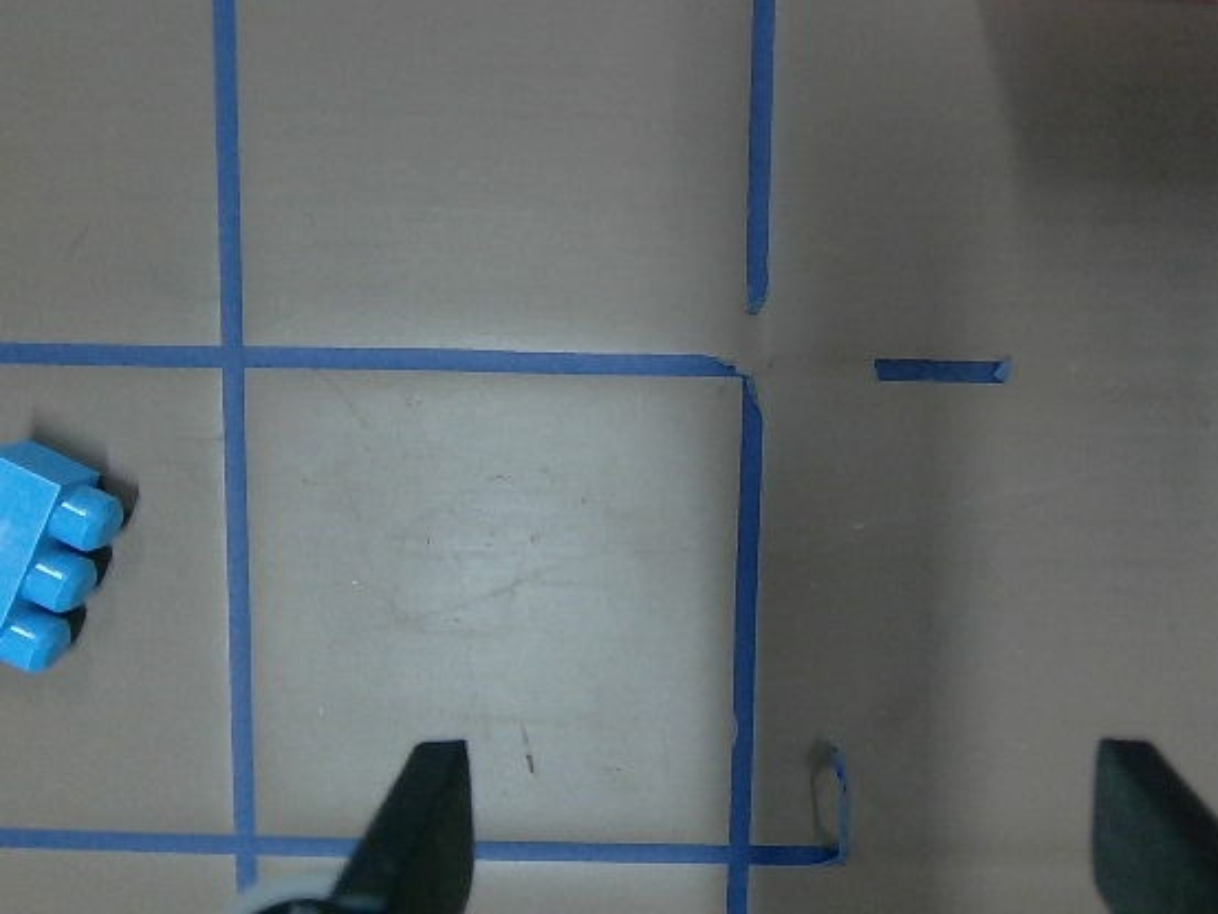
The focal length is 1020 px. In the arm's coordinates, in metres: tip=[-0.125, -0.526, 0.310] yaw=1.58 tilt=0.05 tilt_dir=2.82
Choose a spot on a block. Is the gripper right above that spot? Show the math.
Block: at (56, 512)
Where the gripper would land: (732, 468)
Error right in the image ≈ -0.300 m
Error up in the image ≈ -0.007 m
Image right, in the arm's axes = (cos(yaw), sin(yaw)) = (cos(1.58), sin(1.58)) = (-0.009, 1.000)
Image up, in the arm's axes = (-sin(yaw), cos(yaw)) = (-1.000, -0.009)
Move = error right * image right + error up * image up = -0.300 * (-0.009, 1.000) + (-0.007) * (-1.000, -0.009) = (0.010, -0.300) m
Goal = tip + move = (-0.125, -0.526) + (0.010, -0.300) = (-0.115, -0.826) m
Length of the move = sqrt(0.010^2 + (-0.300)^2) = 0.300 m
Lined up (within 0.02 m)? 0.300 >= 0.02, so no
